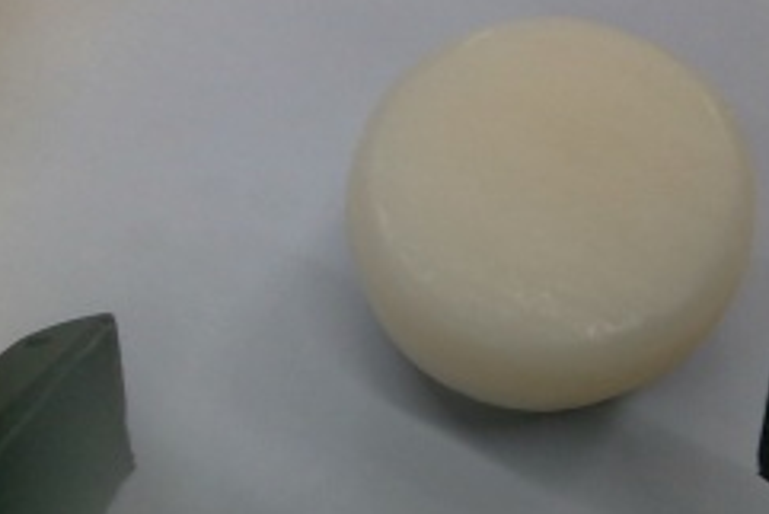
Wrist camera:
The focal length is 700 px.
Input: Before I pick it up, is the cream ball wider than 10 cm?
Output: no
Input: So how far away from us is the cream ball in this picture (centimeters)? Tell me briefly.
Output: Its depth is about 10.4 cm.
